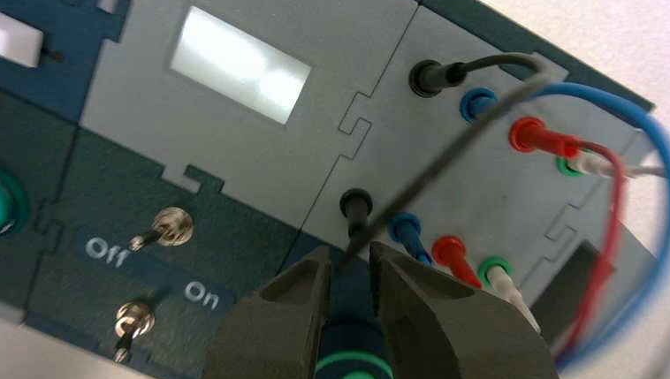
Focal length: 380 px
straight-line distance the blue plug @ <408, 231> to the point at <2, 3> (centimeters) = 17.7
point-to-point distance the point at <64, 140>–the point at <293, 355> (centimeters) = 14.2
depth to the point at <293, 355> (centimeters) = 7.0
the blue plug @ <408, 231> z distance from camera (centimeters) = 15.4
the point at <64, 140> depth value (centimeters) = 15.2
